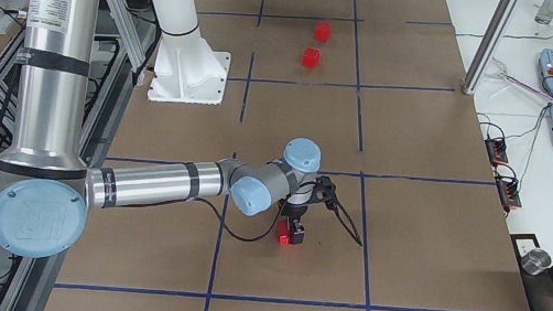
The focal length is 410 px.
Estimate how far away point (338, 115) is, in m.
1.385
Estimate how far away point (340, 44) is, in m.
1.602
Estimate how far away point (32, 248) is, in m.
0.562
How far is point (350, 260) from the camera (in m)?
1.077
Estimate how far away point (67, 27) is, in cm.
55.2
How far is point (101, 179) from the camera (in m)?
0.743
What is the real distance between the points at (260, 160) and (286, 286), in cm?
41.5
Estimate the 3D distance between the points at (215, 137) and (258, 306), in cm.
57.4
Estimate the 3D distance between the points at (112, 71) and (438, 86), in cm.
202.7
